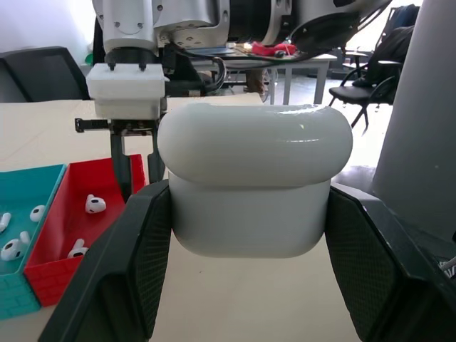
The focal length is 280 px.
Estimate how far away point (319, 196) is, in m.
0.08
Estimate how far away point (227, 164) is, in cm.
7.3
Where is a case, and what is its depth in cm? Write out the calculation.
Position in the image: (253, 188)
Edge pixels: (169, 178), (330, 183)
Size in pixels = √((330 - 169)² + (183 - 178)²) = 161 px
Physical size ≈ 4.9 cm
Depth = focal length · physical size / size in pixels = 280 · 4.9 / 161 = 8.5 cm
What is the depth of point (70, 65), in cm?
103.8
